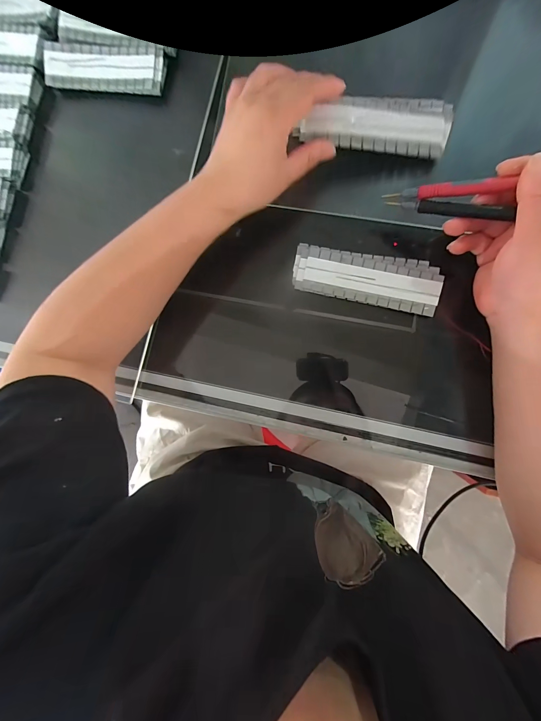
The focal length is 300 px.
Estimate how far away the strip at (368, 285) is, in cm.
28.6
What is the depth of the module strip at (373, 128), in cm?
26.8
